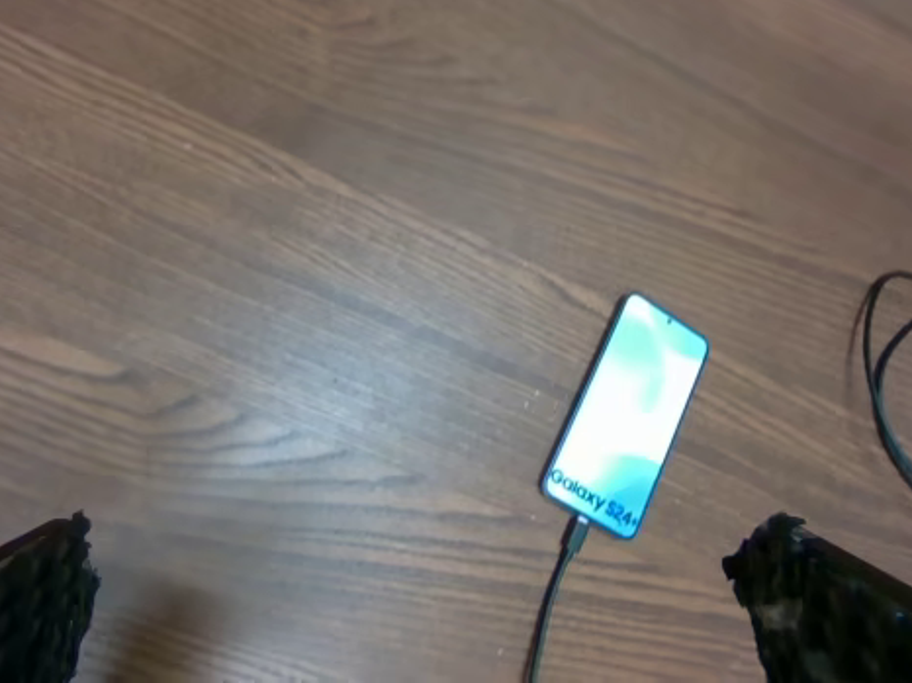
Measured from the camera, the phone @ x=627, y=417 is 17 inches away.
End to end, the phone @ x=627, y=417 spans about 6 inches.
